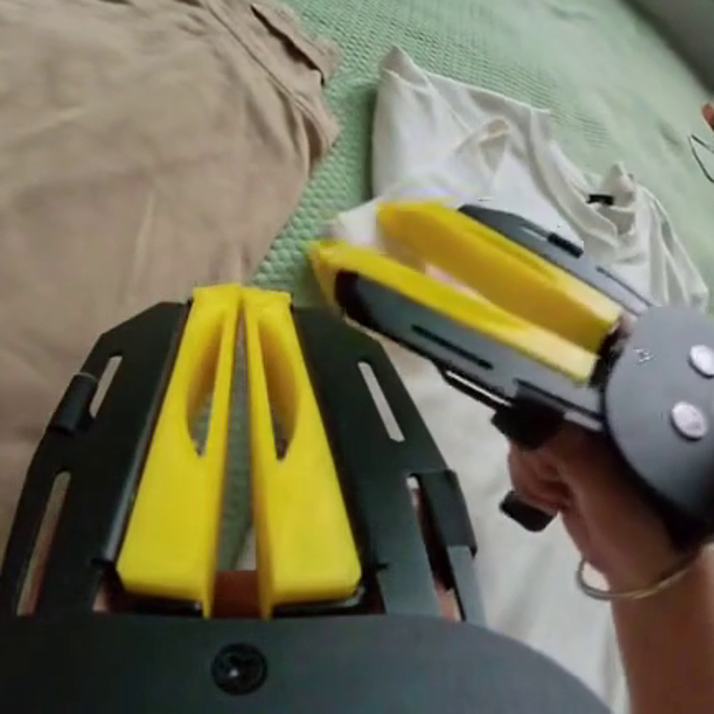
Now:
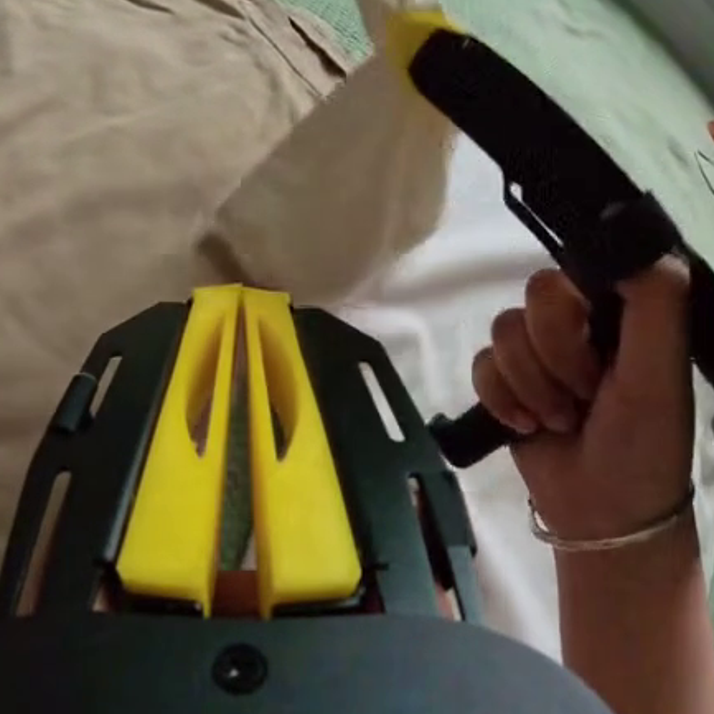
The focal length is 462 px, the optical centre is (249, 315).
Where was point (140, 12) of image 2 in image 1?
[98, 5]
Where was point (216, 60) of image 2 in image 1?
[172, 49]
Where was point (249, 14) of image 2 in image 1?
[208, 2]
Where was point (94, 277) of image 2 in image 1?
[44, 269]
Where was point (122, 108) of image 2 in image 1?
[75, 101]
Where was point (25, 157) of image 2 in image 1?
out of view
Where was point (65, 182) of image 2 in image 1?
[16, 176]
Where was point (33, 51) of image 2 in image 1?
out of view
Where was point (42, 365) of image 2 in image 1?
out of view
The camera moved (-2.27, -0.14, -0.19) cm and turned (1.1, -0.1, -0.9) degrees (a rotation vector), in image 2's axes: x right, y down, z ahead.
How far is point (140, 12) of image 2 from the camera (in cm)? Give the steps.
Same point in image 1: (98, 5)
Lens distortion: too large to triangulate
Depth by eye ≈ 24.6 cm
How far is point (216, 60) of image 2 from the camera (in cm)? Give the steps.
Same point in image 1: (172, 49)
Lens distortion: too large to triangulate
Depth by eye ≈ 24.5 cm
